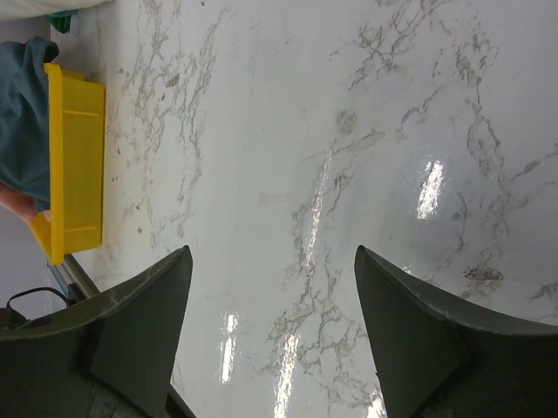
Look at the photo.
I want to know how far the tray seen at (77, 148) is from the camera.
around 41.3 centimeters
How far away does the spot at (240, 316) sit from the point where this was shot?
around 25.6 centimeters
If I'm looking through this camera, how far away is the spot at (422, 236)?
around 15.4 centimeters
